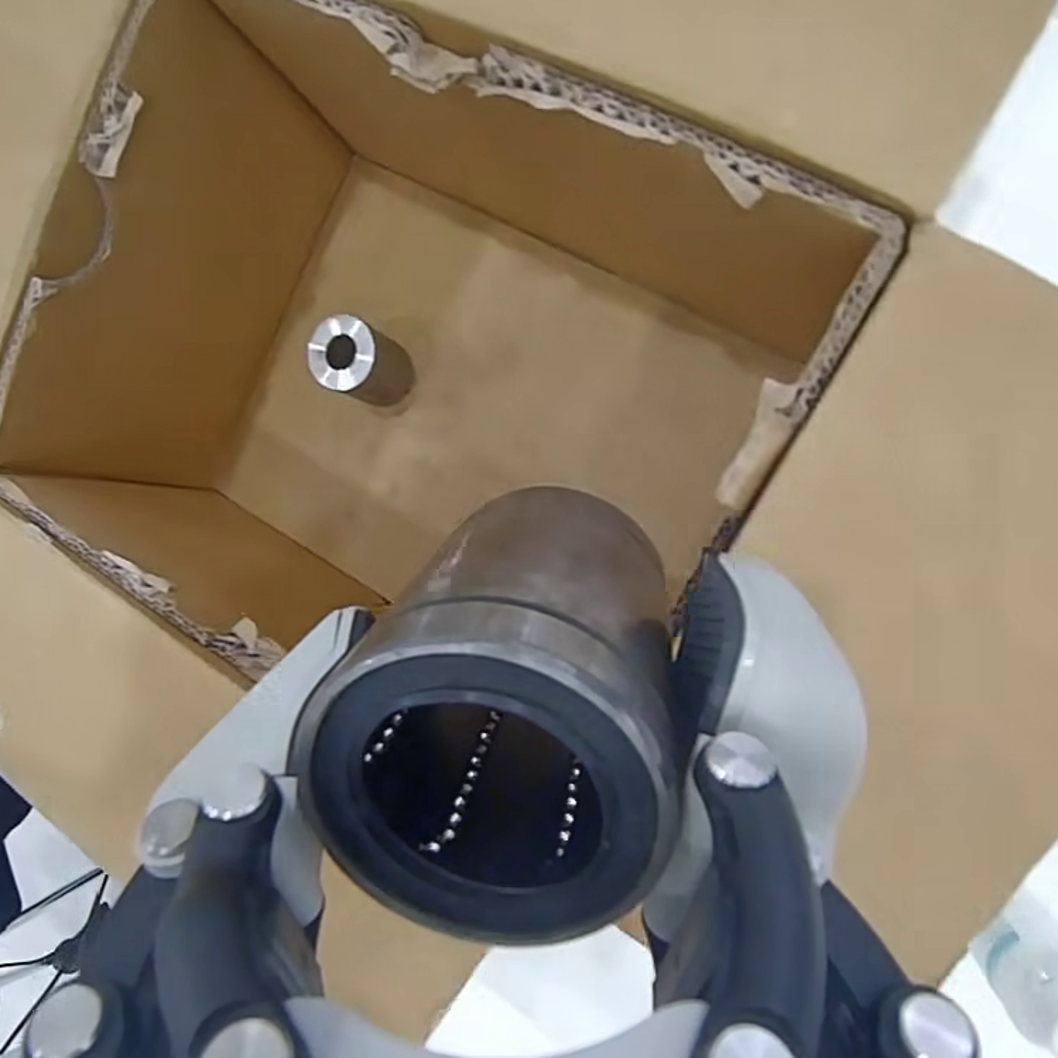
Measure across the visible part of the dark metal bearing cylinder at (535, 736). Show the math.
Actual span ≈ 5.0 cm
Edges: (392, 611), (667, 852)
Span in the image = √((667 - 392)² + (852 - 611)²) = 366 px
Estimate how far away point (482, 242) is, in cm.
36.6
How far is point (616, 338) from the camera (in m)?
0.351
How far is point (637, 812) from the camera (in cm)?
8.6
